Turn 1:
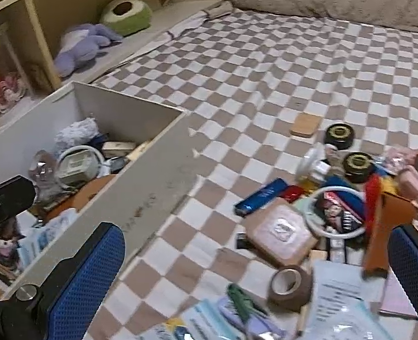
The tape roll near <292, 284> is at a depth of twenty-nine centimetres.
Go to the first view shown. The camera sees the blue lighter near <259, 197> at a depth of forty-one centimetres.
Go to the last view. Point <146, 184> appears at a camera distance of thirty-five centimetres.
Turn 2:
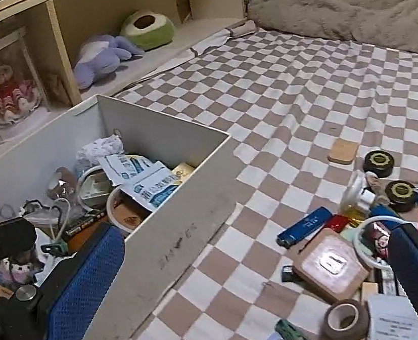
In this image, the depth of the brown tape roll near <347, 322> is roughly twenty-four centimetres.
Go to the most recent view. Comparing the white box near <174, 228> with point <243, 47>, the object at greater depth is point <243, 47>.
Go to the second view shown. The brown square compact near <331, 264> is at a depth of thirty centimetres.
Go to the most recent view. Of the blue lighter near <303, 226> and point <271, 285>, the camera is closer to point <271, 285>.
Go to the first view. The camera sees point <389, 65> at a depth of fifty-eight centimetres.
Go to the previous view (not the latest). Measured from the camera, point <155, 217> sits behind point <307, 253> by six centimetres.
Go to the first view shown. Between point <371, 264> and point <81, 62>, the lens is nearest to point <371, 264>.
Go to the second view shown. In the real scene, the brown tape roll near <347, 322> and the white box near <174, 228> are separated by nineteen centimetres, point to point.
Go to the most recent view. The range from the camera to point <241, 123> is fifty-eight centimetres.
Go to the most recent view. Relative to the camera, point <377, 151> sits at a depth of forty-four centimetres.
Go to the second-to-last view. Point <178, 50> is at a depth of seventy-eight centimetres.
